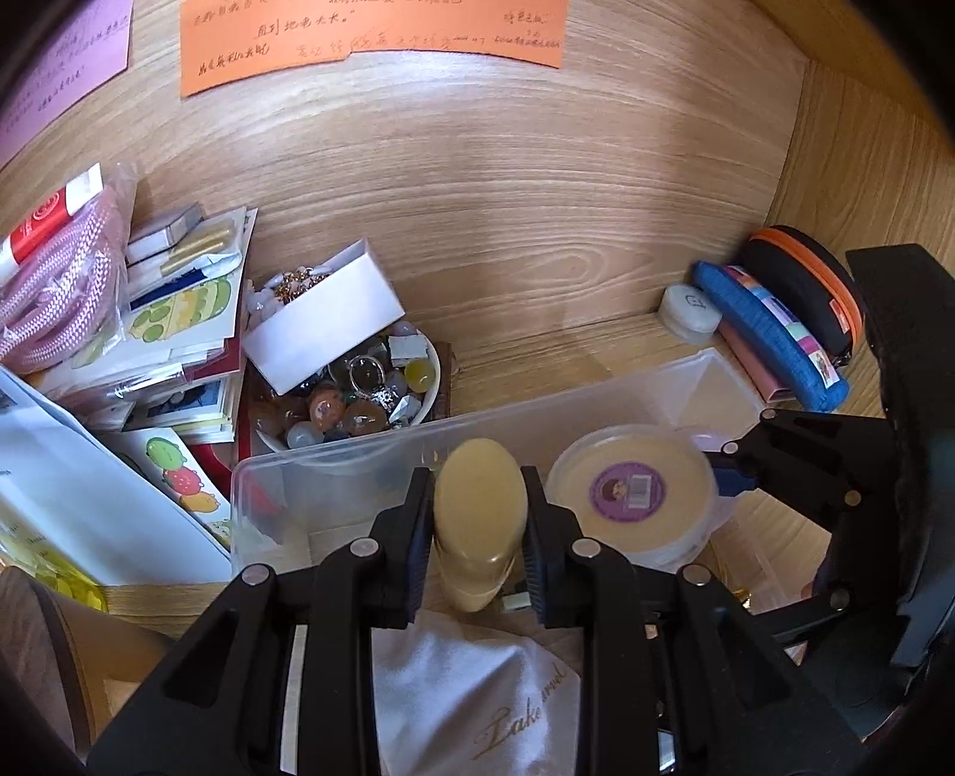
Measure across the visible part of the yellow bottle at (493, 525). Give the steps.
Physical size: about 2.3 cm
Edge pixels: (434, 525), (526, 525)
Size in pixels = 526 - 434 = 92 px
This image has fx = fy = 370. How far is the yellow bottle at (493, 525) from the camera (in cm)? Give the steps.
Distance from the camera = focal length * physical size / size in pixels = 370 * 2.3 / 92 = 9.2 cm
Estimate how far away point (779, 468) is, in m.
0.102
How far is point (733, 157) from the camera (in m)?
0.232
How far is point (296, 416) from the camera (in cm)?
16.2
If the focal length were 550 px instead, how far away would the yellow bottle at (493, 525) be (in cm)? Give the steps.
Distance from the camera = focal length * physical size / size in pixels = 550 * 2.3 / 92 = 13.8 cm
